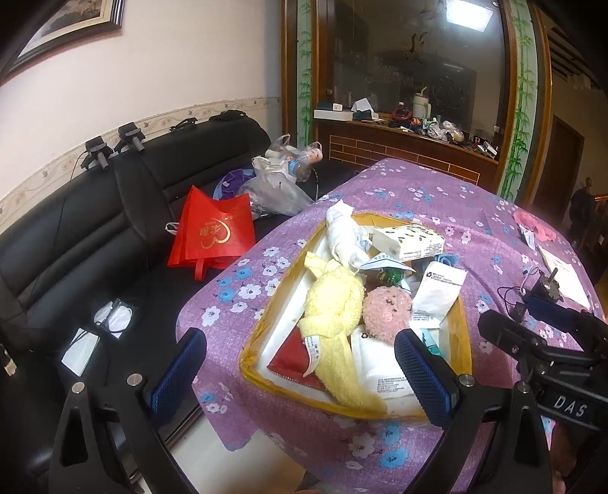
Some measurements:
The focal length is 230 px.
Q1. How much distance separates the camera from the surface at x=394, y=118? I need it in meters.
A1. 1.153 m

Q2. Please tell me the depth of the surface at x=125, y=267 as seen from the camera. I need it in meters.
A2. 0.741 m

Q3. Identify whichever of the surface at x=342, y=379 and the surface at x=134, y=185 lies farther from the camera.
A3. the surface at x=134, y=185

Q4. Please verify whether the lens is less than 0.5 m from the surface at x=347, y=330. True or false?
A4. true

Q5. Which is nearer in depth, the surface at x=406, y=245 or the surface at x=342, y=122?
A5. the surface at x=406, y=245

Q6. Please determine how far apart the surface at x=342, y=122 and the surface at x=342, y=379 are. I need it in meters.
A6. 1.519 m

